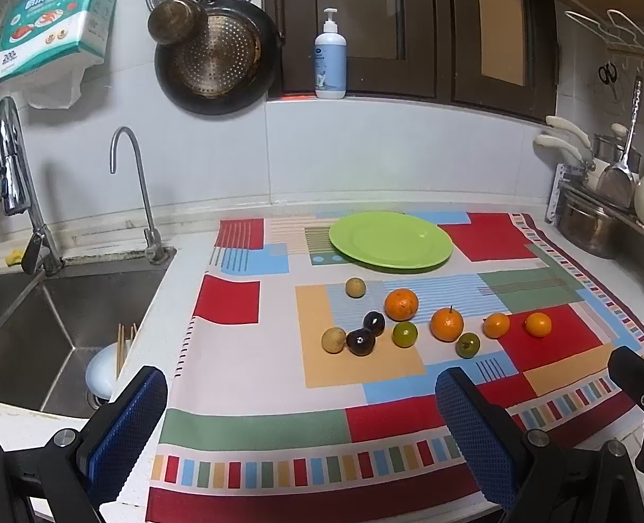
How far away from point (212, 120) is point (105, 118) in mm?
225

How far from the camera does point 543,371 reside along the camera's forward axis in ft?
0.990

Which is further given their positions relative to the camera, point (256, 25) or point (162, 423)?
point (256, 25)

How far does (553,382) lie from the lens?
28.5 centimetres

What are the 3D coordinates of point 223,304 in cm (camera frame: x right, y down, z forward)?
(-12.9, 5.5, 41.0)

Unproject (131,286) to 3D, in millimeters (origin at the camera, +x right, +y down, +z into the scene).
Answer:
(-357, 44, 534)

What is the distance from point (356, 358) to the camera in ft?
1.105

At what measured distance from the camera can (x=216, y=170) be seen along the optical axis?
589 mm

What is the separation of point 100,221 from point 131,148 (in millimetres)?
180

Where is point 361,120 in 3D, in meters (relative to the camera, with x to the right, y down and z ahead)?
(0.079, -0.270, 0.580)

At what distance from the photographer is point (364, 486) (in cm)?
20.9

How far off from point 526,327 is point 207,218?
23.02 inches

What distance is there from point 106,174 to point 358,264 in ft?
1.744

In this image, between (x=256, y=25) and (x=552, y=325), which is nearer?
(x=552, y=325)

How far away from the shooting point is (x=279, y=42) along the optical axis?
0.482 meters

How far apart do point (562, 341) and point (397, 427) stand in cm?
27.4

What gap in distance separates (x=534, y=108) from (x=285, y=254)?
29.49 inches

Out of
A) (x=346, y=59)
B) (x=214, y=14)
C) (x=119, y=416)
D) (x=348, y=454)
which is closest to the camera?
(x=119, y=416)

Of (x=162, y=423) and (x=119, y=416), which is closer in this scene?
(x=119, y=416)

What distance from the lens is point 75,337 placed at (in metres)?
0.571

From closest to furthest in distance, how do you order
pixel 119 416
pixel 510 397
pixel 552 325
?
1. pixel 119 416
2. pixel 510 397
3. pixel 552 325

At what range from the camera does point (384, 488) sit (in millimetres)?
206

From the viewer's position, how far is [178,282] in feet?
1.514
